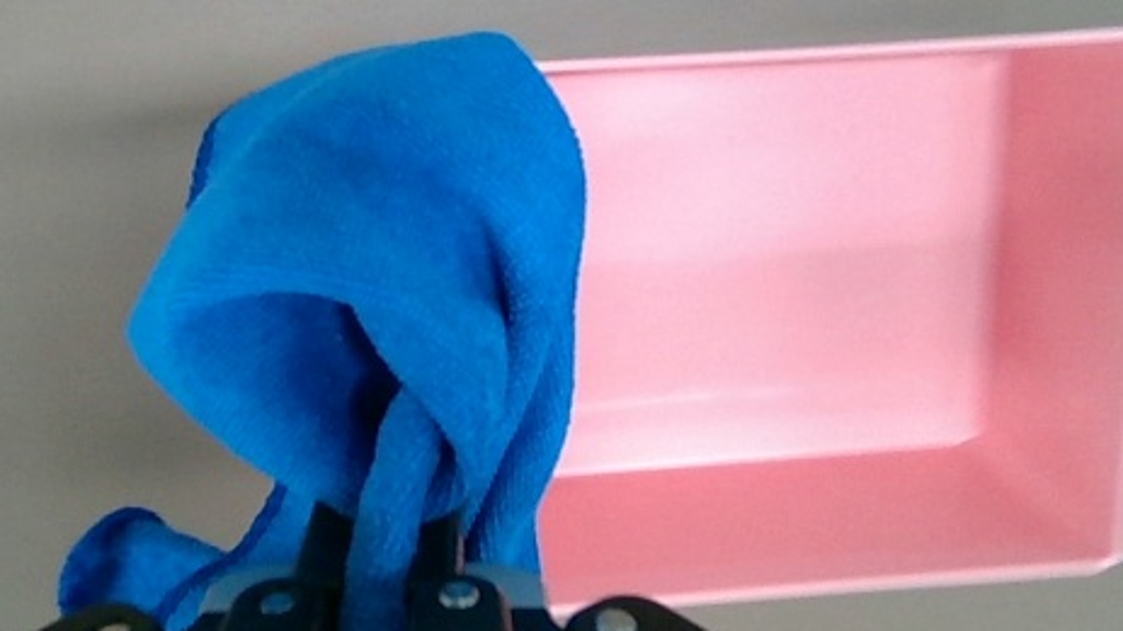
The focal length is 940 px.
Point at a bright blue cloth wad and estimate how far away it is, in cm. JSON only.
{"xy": [406, 353], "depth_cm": 12.4}
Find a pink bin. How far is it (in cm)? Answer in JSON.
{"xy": [869, 311], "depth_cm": 49.3}
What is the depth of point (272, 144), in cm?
13.3
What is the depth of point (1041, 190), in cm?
44.5
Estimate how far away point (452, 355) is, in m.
0.123
